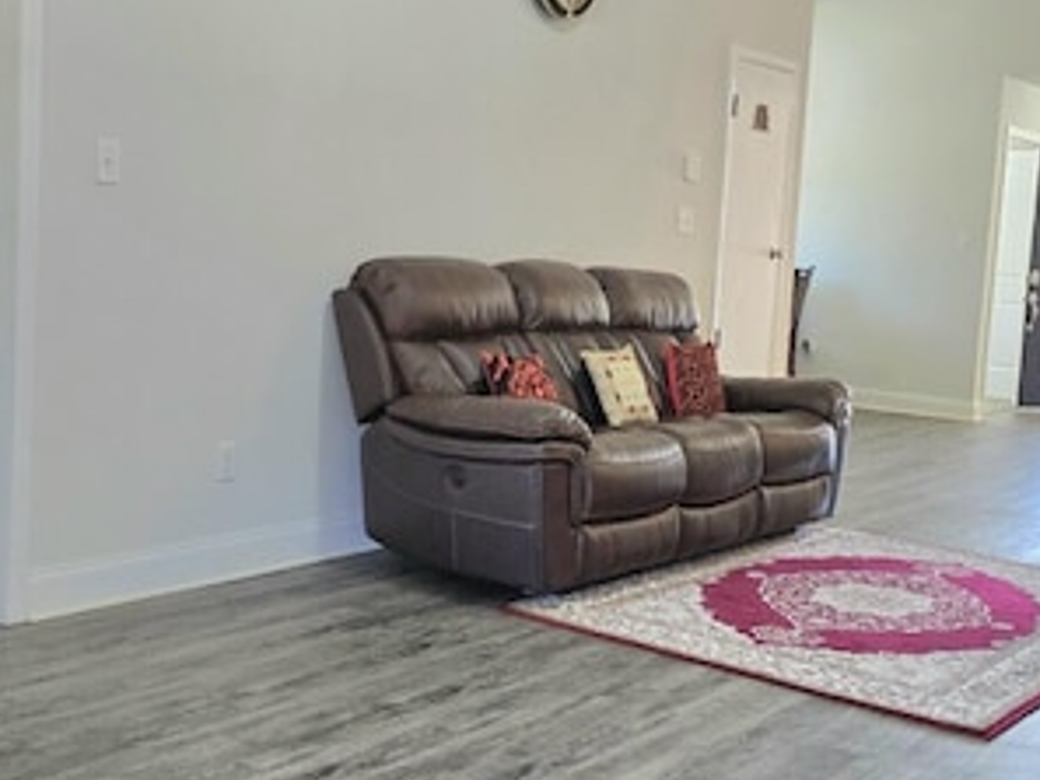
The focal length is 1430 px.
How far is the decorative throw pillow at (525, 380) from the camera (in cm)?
463.3
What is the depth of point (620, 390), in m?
5.08
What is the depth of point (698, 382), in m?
5.40
